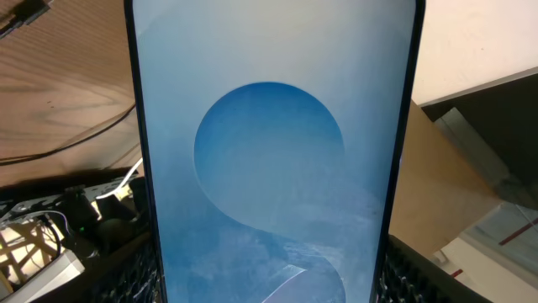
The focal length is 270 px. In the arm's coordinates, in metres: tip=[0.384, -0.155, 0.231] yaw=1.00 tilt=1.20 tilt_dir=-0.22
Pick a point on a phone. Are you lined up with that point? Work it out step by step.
Phone: pixel (273, 78)
Going straight down, the gripper lands at: (268, 248)
Gap right in the image ≈ 0.036 m
Gap up in the image ≈ 0.022 m
Image right, in the arm's axes = (cos(yaw), sin(yaw)) = (cos(1.00), sin(1.00)) = (0.540, 0.841)
Image up, in the arm's axes = (-sin(yaw), cos(yaw)) = (-0.841, 0.540)
Move = gap right * image right + gap up * image up = 0.036 * (0.540, 0.841) + 0.022 * (-0.841, 0.540) = (0.001, 0.042) m
New position = tip + move = (0.384, -0.155) + (0.001, 0.042) = (0.385, -0.113) m
Distance to move = sqrt(0.001^2 + 0.042^2) = 0.042 m
Lined up (within 0.02 m)? 0.042 >= 0.02, so no
